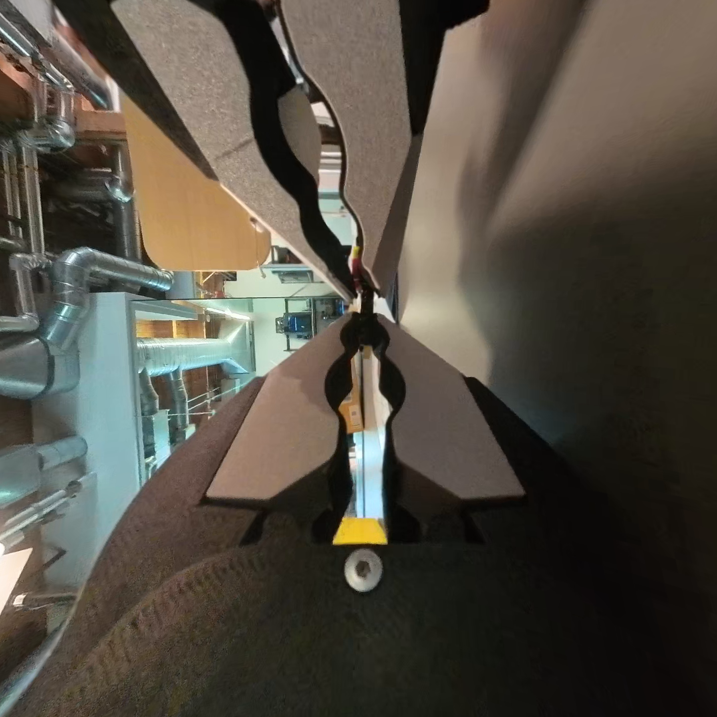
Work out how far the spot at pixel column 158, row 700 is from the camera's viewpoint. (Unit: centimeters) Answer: 4.0cm
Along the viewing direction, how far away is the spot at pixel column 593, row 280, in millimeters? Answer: 66mm
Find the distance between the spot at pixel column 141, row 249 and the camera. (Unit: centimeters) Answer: 350.8cm
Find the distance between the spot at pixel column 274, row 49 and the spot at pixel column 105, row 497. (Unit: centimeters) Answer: 359.9cm
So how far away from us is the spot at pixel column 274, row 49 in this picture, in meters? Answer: 0.089m
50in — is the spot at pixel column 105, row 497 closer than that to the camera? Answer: no
